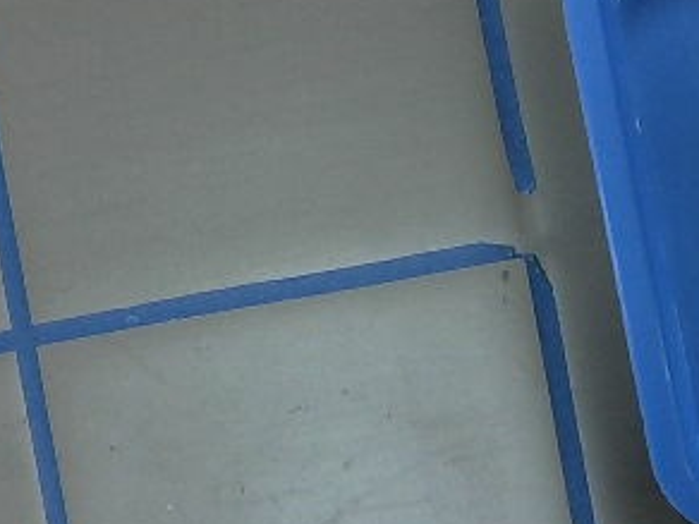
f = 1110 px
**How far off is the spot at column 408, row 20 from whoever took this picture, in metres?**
0.494 m

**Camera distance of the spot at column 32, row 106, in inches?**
20.8 in

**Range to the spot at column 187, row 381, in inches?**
20.7 in

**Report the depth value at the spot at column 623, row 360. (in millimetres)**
490 mm

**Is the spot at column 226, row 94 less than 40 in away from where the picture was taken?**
Yes

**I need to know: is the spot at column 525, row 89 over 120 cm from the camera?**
No

